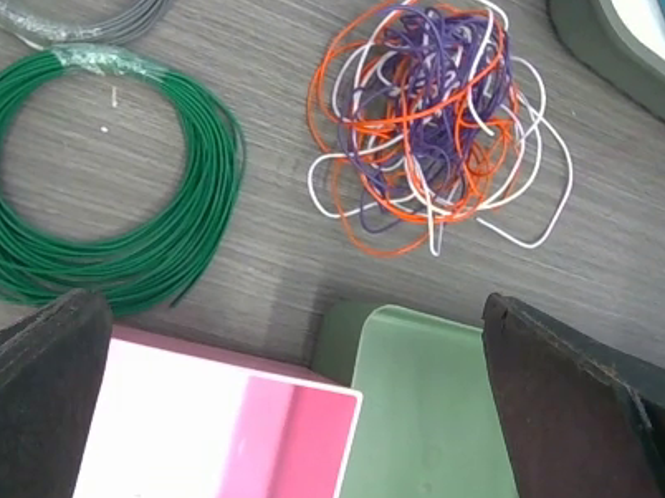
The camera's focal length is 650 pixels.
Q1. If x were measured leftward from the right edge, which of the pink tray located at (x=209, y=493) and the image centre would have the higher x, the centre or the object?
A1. The object.

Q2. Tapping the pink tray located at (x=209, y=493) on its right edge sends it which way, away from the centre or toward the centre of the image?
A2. Away from the centre.

